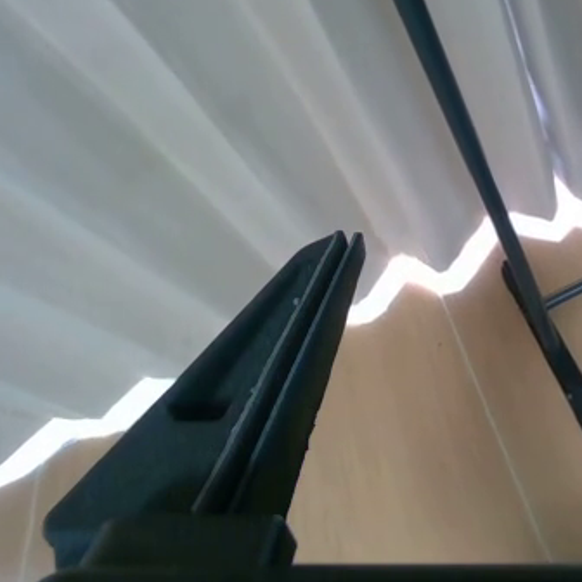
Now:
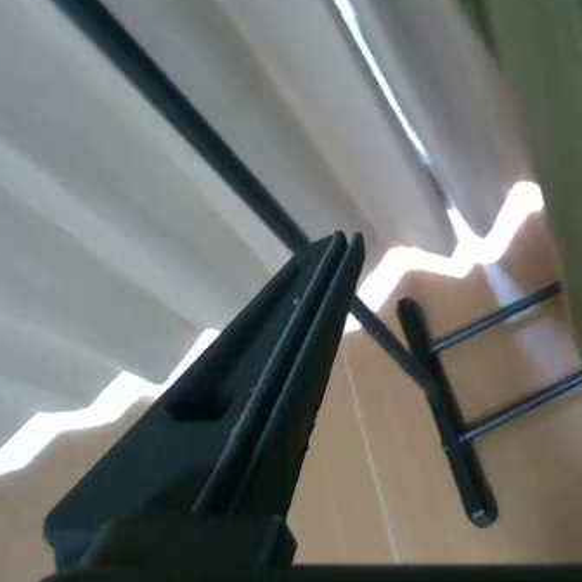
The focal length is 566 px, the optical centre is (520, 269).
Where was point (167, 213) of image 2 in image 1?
[311, 159]
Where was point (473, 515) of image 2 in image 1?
out of view
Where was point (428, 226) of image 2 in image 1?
[536, 186]
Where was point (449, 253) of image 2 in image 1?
[551, 217]
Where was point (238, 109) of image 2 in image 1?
[391, 53]
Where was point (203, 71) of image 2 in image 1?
[367, 12]
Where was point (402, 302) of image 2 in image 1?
[504, 264]
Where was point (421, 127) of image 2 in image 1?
[549, 80]
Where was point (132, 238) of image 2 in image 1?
[275, 184]
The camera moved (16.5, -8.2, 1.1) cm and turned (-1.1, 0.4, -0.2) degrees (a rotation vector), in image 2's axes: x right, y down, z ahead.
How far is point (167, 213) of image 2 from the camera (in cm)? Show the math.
Match in image 1: (311, 159)
Lens distortion: small
Without the rotation = (311, 159) rotated by (1.1, -0.4, 0.2) degrees = (306, 147)
Disparity in x = 306 - 167 = 139 px
Pixels from centre = 306 - 520 = -214 px
Depth = (focal length * move right - pixels from centre * move ahead) / disparity = (566 * 16.5 - (-214) * 1.1) / 139 = (9339 - (-235.4)) / 139 = 9574.4 / 139 = 68.9 cm
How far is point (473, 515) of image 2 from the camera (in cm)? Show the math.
Match in image 1: out of view, so can't triangulate
Estimated depth: about 73.0 cm
